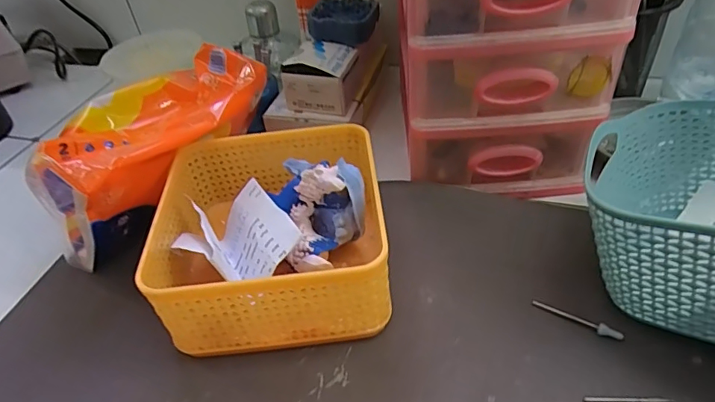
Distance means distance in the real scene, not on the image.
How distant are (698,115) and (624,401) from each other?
0.170 metres

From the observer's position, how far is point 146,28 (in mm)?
579

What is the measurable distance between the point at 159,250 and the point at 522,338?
21.1cm

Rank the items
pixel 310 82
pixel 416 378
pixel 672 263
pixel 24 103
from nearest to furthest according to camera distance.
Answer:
pixel 672 263, pixel 416 378, pixel 310 82, pixel 24 103

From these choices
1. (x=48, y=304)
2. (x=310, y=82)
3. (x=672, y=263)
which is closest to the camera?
(x=672, y=263)

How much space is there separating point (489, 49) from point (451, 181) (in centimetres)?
11.0

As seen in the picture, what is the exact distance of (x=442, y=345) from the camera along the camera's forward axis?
27.7cm

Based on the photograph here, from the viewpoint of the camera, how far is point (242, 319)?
260 mm

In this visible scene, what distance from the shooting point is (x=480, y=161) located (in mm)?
339

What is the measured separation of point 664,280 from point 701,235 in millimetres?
35

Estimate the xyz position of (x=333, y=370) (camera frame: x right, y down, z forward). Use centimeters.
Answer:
(-1.3, 9.4, 26.8)

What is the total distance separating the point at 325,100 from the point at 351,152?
0.261 feet

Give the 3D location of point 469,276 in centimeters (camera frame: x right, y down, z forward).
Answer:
(7.2, 4.8, 31.4)

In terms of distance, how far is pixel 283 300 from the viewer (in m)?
0.252

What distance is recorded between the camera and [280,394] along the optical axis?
0.853ft

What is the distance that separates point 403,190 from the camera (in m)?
0.364

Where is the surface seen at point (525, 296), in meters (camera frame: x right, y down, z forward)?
(0.102, 0.058, 0.294)

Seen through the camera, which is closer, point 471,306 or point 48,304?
point 471,306

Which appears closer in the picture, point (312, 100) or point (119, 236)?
point (119, 236)

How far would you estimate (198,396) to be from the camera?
10.48 inches

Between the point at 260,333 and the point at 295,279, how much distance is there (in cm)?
4.8

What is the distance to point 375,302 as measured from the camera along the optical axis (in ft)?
0.855

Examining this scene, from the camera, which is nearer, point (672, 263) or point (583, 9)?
point (672, 263)
